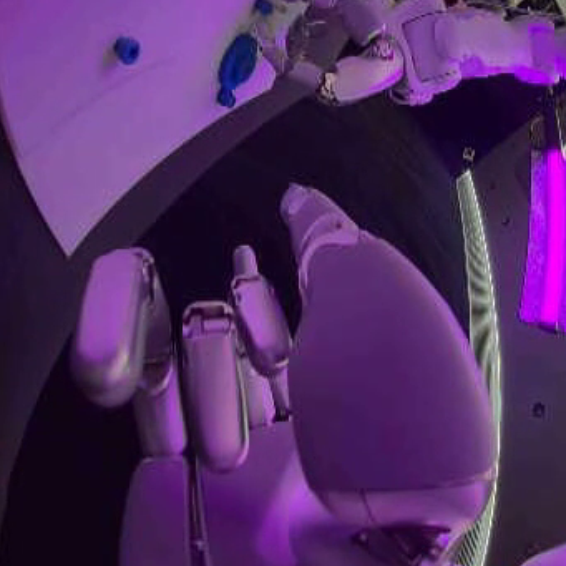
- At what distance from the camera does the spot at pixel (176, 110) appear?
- I'd estimate 203 mm.
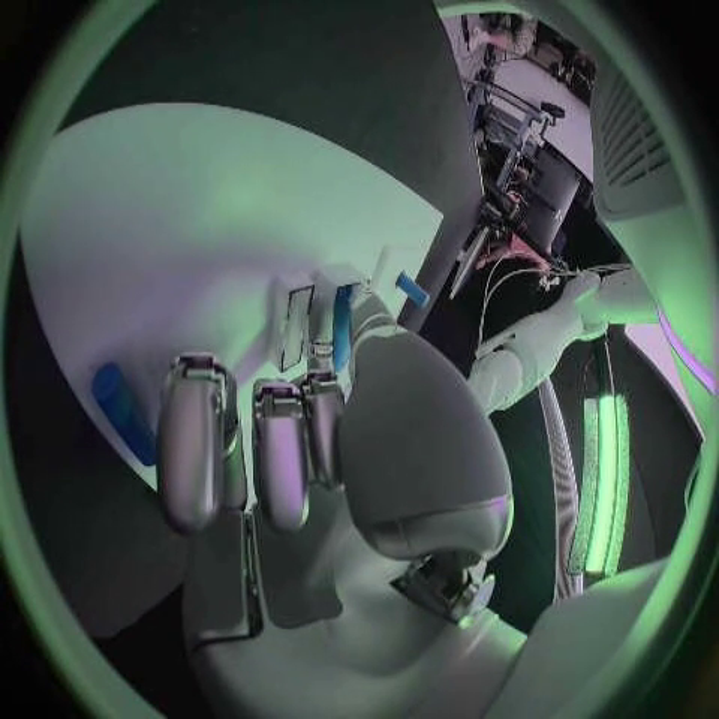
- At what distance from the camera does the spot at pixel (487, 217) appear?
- I'd estimate 522 mm.
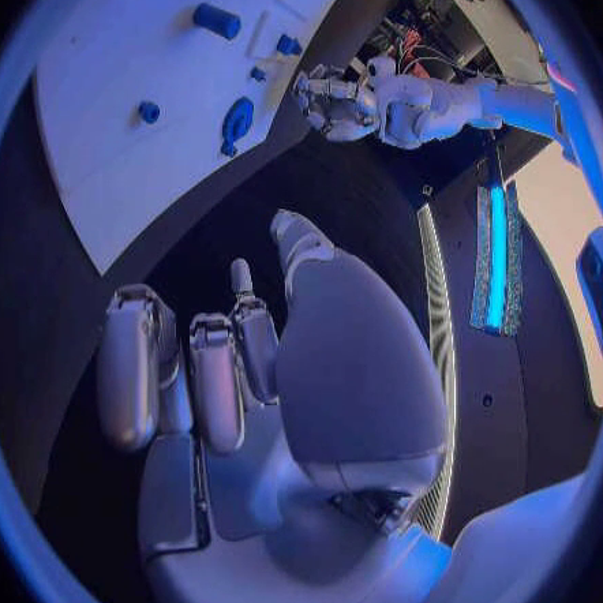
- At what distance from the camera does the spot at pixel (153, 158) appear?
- I'd estimate 129 mm.
